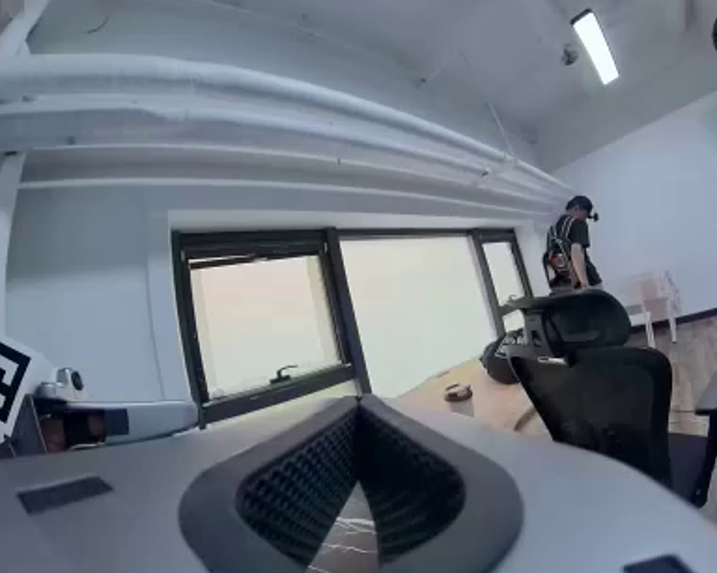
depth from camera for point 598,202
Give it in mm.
Approximately 2800 mm

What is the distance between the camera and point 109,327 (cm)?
Approximately 86.2 cm

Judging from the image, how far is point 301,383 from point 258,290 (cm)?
Approximately 57.5 cm

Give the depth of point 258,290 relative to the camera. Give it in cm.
Approximately 155.8 cm

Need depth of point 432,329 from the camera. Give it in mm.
Approximately 2204 mm

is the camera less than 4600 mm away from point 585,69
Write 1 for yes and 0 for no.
1

